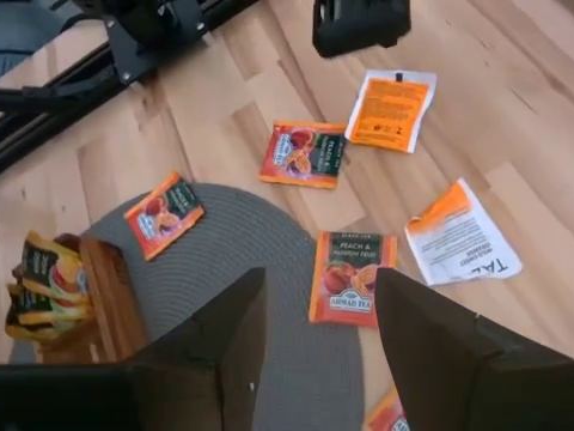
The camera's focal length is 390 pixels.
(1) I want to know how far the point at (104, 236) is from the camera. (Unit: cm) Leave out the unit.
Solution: 41.9
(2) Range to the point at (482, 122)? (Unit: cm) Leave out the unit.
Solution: 32.4
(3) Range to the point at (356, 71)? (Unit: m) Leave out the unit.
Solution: 0.384
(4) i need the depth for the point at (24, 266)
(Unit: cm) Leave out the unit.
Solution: 30.9
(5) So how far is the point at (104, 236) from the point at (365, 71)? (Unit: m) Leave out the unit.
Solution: 0.323
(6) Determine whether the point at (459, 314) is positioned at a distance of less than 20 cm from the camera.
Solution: Yep
